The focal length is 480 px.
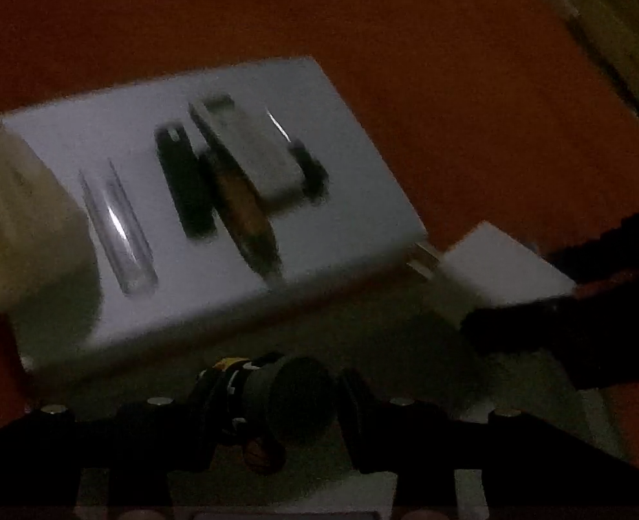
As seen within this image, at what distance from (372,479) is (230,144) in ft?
1.000

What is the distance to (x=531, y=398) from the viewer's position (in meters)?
0.376

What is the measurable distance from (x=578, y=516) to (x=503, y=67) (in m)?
0.751

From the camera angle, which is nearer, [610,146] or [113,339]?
[113,339]

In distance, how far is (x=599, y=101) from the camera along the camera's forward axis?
73.9cm

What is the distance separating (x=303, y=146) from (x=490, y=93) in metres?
0.354

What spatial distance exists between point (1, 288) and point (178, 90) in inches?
10.04

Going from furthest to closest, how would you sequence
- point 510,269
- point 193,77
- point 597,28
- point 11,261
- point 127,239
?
point 597,28 → point 193,77 → point 127,239 → point 11,261 → point 510,269

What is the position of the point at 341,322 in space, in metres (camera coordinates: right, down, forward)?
(0.019, 0.053, 0.409)

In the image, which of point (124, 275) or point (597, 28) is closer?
point (124, 275)

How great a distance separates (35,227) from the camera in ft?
0.946

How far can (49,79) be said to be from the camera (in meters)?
0.452

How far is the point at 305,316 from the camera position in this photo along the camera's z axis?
40.1 centimetres

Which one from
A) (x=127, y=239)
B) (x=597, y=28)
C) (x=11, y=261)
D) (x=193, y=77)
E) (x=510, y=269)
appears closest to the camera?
(x=510, y=269)

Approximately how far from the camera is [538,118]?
64.0 cm

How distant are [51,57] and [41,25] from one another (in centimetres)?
7.5

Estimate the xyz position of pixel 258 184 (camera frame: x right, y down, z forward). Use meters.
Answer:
(-0.050, -0.062, 0.393)

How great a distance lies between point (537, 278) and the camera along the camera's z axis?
20.7 cm

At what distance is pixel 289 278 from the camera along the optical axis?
0.377 m

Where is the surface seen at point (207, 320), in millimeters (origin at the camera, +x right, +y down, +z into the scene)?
(-83, 45, 352)

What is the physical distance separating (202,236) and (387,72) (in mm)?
358

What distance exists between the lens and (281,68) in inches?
19.23

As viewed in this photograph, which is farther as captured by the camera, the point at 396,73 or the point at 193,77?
the point at 396,73
